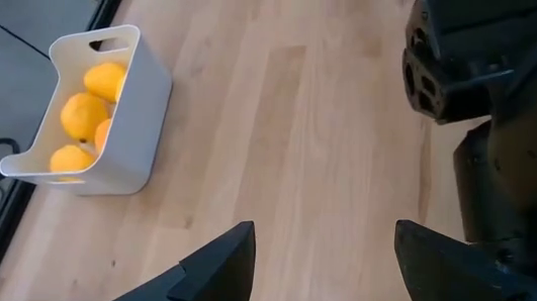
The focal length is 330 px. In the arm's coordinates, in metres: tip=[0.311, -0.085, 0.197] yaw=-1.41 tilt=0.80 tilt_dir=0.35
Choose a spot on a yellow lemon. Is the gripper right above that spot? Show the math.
Yellow lemon: at (83, 114)
Spot straight below the gripper: (350, 298)
Offset right in the image ≈ -0.315 m
Offset up in the image ≈ 0.222 m
Image right, in the arm's axes = (cos(yaw), sin(yaw)) = (cos(-1.41), sin(-1.41)) = (0.160, -0.987)
Image up, in the arm's axes = (-sin(yaw), cos(yaw)) = (0.987, 0.160)
Move = offset right × image right + offset up × image up = -0.315 × (0.160, -0.987) + 0.222 × (0.987, 0.160) = (0.169, 0.346) m
Goal = tip + move = (0.311, -0.085) + (0.169, 0.346) = (0.480, 0.261) m
Length of the move = √(0.169² + 0.346²) = 0.385 m
Lined up (within 0.02 m)? 0.385 ≥ 0.02, so no
